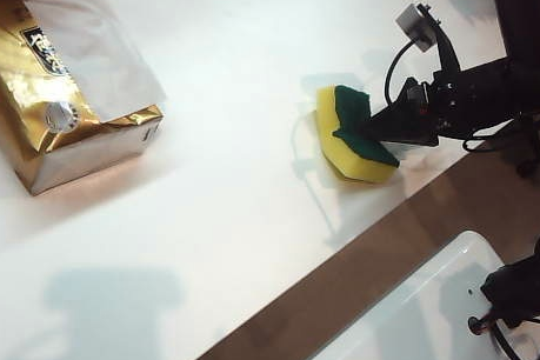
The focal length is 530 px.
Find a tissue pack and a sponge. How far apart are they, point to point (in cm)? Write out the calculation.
Tissue pack: pixel (13, 78), depth ≈ 35.3 cm
Sponge: pixel (361, 158), depth ≈ 53.3 cm
Gap in the image plane ≈ 26.5 cm
Depth gap = 53.3 - 35.3 = 18.0 cm
Total distance = sqrt(gap in the image plane^2 + depth gap^2) = sqrt(26.5^2 + 18.0^2) = 32.0 cm
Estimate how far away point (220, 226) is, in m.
0.456
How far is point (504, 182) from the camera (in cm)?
203.3
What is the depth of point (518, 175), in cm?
209.6
